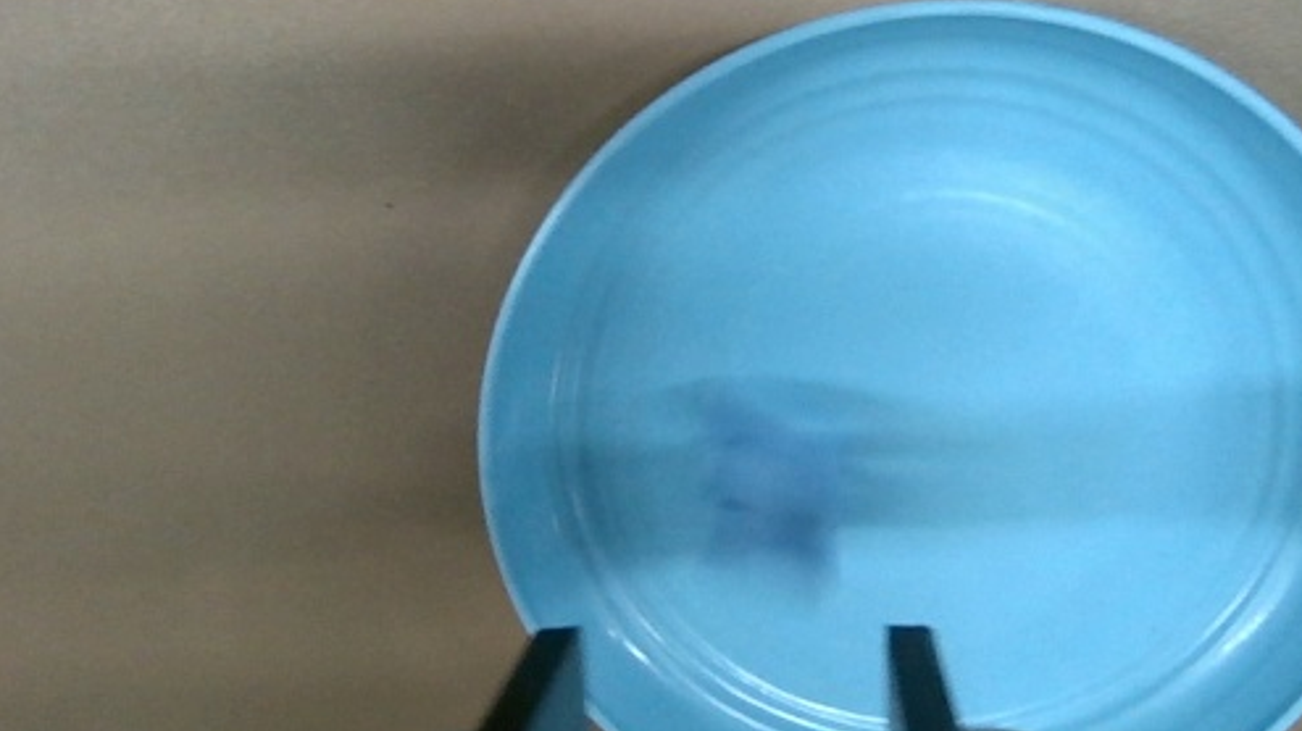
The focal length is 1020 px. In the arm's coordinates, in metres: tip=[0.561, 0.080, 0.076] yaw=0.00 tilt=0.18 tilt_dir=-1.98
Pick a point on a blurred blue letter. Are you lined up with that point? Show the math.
Blurred blue letter: pixel (771, 485)
Spot straight below the gripper: (772, 471)
Offset right in the picture ≈ 0.000 m
Offset up in the picture ≈ -0.004 m
Picture right, in the arm's axes = (cos(yaw), sin(yaw)) = (cos(0.00), sin(0.00)) = (1.000, 0.000)
Picture up, in the arm's axes = (-sin(yaw), cos(yaw)) = (0.000, 1.000)
Move = offset right × picture right + offset up × picture up = 0.000 × (1.000, 0.000) + (-0.004) × (0.000, 1.000) = (0.000, -0.004) m
Goal = tip + move = (0.561, 0.080) + (0.000, -0.004) = (0.561, 0.076) m
Length of the move = √(0.000² + (-0.004)²) = 0.004 m
Lined up (within 0.02 m)? 0.004 < 0.02, so yes
